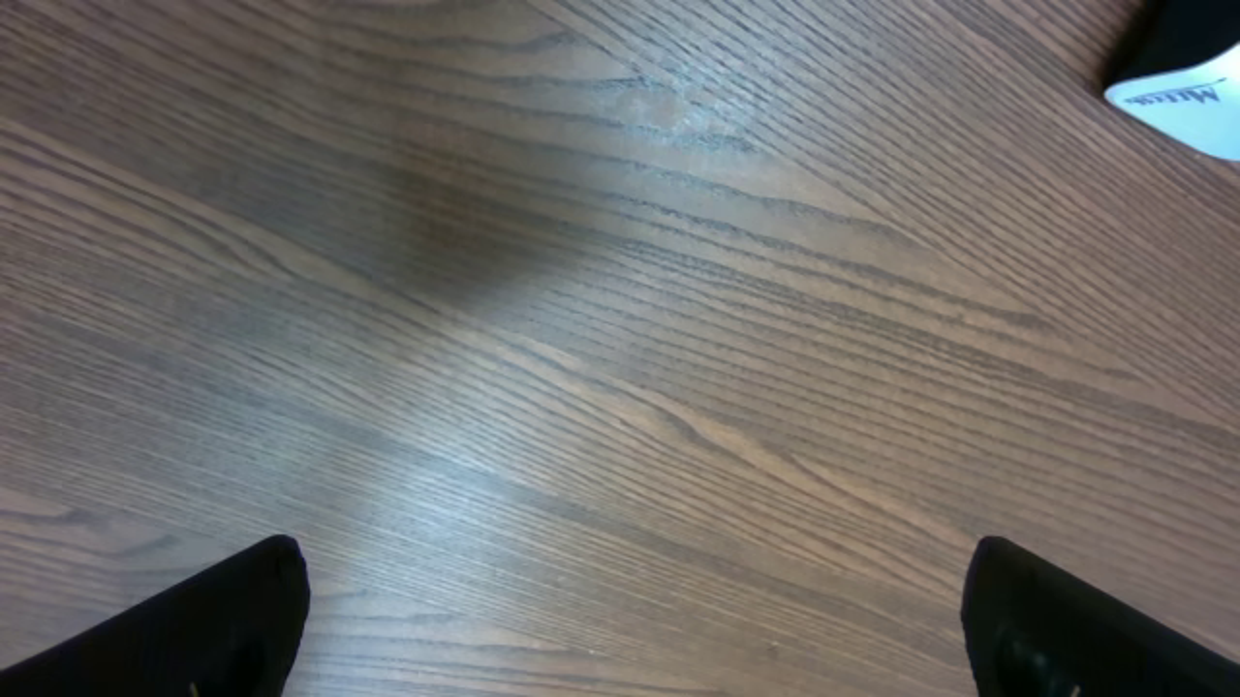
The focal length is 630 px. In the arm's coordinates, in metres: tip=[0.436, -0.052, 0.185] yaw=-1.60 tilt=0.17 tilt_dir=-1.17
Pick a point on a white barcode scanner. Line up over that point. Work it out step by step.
White barcode scanner: at (1173, 80)
Spot straight below the gripper: (551, 262)
Error right in the image ≈ 0.234 m
Error up in the image ≈ 0.077 m
Image right, in the arm's axes = (cos(yaw), sin(yaw)) = (cos(-1.60), sin(-1.60)) = (-0.029, -1.000)
Image up, in the arm's axes = (-sin(yaw), cos(yaw)) = (1.000, -0.029)
Move = error right × image right + error up × image up = 0.234 × (-0.029, -1.000) + 0.077 × (1.000, -0.029) = (0.070, -0.236) m
Target = tip + move = (0.436, -0.052) + (0.070, -0.236) = (0.506, -0.288) m
Length of the move = √(0.070² + (-0.236)²) = 0.246 m
Lined up already (within 0.02 m)? 0.246 ≥ 0.02, so no
